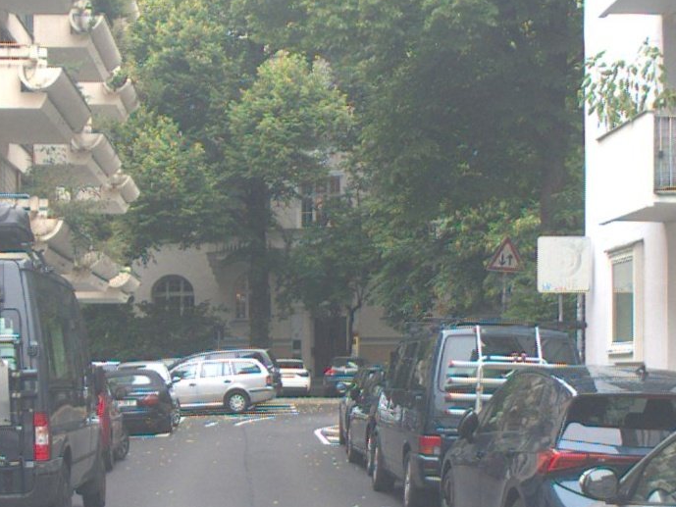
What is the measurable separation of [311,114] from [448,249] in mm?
6714

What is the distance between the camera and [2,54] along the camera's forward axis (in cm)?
3052

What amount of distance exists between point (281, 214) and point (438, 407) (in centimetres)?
5486

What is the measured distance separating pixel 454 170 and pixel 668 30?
43.2 feet

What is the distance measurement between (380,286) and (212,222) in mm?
6618

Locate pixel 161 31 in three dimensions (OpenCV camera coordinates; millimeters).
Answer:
(-6462, -7688, 58204)

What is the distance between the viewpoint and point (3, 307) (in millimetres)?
12547

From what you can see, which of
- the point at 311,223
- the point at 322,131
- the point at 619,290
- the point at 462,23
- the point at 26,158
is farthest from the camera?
the point at 311,223

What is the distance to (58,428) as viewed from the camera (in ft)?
41.8

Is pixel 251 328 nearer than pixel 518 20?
No

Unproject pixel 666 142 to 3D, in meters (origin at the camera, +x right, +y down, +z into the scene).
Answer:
(3.87, -1.24, 19.05)

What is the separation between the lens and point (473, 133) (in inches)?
1421

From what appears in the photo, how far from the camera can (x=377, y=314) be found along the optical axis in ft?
225

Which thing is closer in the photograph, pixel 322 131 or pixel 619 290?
pixel 619 290

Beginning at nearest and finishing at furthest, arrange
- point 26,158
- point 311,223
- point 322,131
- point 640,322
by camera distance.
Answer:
point 640,322 → point 26,158 → point 322,131 → point 311,223

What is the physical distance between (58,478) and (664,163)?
931 centimetres

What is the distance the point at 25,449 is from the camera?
491 inches

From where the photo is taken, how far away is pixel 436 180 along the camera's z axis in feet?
111

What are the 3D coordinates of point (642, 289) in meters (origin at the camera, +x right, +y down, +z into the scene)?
(4.22, 0.48, 22.28)

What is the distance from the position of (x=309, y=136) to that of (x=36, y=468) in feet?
158

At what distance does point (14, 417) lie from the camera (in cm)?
1241

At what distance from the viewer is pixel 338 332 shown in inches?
2455

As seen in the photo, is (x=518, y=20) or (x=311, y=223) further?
(x=311, y=223)
